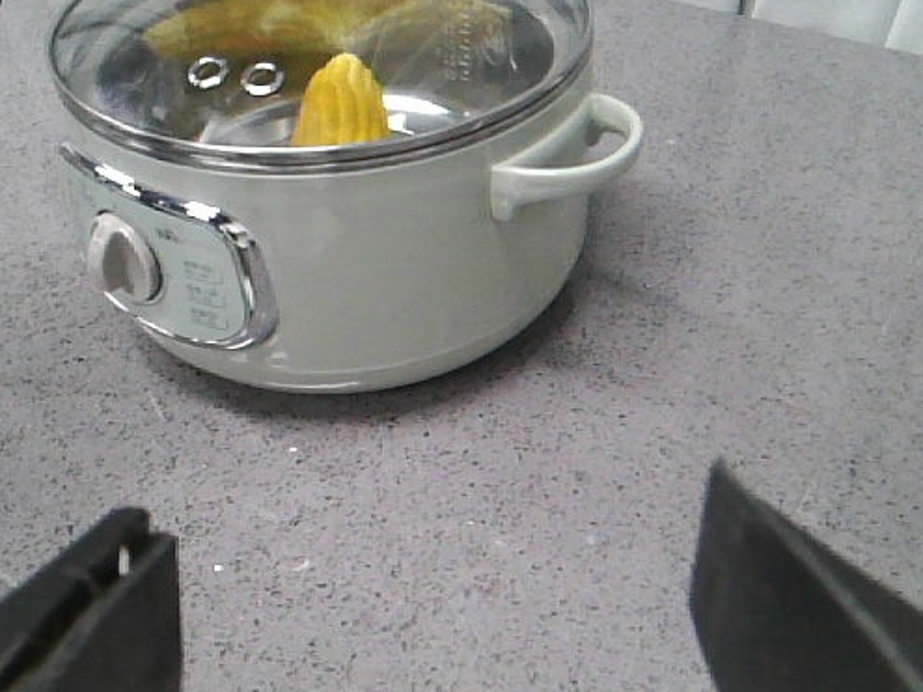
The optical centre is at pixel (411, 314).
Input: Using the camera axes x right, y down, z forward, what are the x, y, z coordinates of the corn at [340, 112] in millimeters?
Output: (-34, -97, 442)
